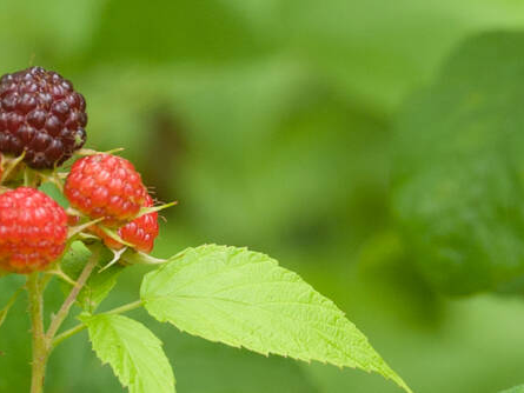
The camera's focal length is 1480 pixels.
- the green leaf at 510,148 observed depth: 237 millimeters
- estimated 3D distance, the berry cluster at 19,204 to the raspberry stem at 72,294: 14 millimeters
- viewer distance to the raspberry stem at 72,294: 160 millimeters
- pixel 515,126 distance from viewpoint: 238 millimeters
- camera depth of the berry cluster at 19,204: 151 millimeters
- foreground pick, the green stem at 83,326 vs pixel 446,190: The green stem at 83,326
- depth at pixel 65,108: 163 millimeters
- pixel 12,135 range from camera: 158 millimeters
